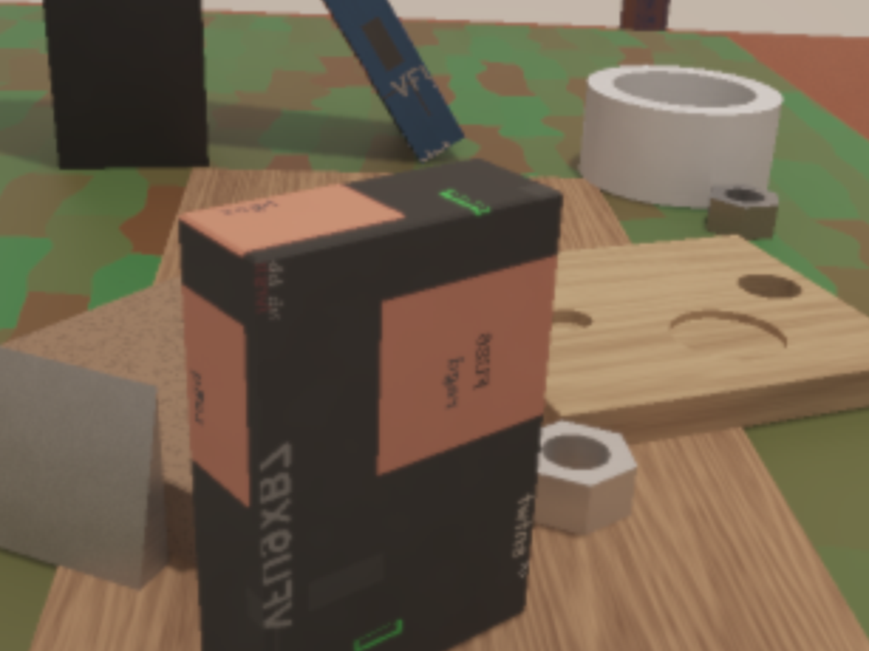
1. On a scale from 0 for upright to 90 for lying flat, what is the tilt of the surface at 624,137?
0 deg.
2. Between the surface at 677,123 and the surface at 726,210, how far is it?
0.053 m.
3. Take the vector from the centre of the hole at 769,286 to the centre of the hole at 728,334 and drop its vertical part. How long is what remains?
0.055 m.
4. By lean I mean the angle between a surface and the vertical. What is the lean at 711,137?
0 deg.
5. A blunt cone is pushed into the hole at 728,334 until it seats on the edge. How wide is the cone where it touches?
0.043 m.
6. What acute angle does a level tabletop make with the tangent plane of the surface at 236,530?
90 deg.
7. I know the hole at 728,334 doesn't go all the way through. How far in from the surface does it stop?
0.004 m.
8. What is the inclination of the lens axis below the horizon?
25 deg.
